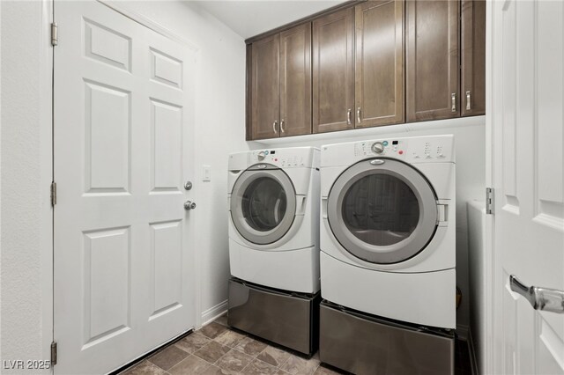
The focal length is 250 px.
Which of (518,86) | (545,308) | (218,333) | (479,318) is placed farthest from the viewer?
(218,333)

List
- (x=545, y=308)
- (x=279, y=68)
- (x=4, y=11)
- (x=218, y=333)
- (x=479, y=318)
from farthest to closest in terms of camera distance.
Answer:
(x=279, y=68), (x=218, y=333), (x=479, y=318), (x=4, y=11), (x=545, y=308)

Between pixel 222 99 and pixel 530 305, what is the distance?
2180 mm

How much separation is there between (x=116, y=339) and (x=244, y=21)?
2468 millimetres

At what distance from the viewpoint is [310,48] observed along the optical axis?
2061 mm

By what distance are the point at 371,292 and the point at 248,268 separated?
0.84 metres

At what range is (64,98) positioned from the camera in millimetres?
1245

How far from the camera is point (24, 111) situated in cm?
105

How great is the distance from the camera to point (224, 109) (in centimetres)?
218

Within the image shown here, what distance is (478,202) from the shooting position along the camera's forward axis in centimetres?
159

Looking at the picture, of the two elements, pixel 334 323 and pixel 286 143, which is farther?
pixel 286 143

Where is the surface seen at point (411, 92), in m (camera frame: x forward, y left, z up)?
(1.67, -0.86, 0.63)

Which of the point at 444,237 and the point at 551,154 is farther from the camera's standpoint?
the point at 444,237

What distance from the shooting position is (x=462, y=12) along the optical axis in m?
1.50

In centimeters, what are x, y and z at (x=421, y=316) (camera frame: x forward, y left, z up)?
(123, -69, -63)

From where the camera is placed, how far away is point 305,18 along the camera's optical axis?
81.3 inches

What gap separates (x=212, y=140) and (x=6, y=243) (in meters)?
1.34

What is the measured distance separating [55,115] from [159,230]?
82cm

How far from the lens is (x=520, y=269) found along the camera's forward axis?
1.96 ft

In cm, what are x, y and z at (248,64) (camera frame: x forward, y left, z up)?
(241, 33, 118)

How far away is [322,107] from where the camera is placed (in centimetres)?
200

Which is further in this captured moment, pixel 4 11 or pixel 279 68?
pixel 279 68

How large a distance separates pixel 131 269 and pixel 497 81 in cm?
194
